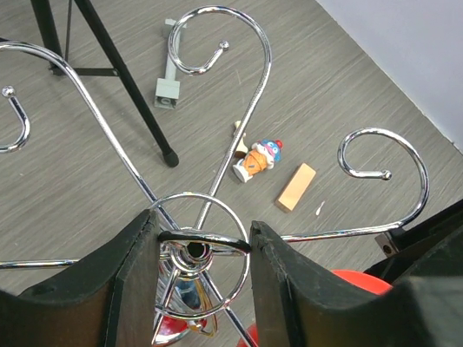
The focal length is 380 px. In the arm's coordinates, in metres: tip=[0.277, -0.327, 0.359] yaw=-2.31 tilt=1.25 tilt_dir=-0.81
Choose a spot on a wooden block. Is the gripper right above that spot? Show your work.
Wooden block: at (294, 189)
Spot straight below the gripper: (150, 292)
Offset right in the image ≈ 0.194 m
Offset up in the image ≈ 0.144 m
Image right, in the arm's axes = (cos(yaw), sin(yaw)) = (cos(-2.31), sin(-2.31)) = (-0.674, -0.739)
Image up, in the arm's axes = (-sin(yaw), cos(yaw)) = (0.739, -0.674)
Move = offset right · image right + offset up · image up = 0.194 · (-0.674, -0.739) + 0.144 · (0.739, -0.674) = (-0.024, -0.240) m
Target = tip + move = (0.277, -0.327) + (-0.024, -0.240) = (0.253, -0.567) m
Distance to move = √((-0.024)² + (-0.240)²) = 0.241 m
Lined up (within 0.02 m)? 0.241 ≥ 0.02, so no
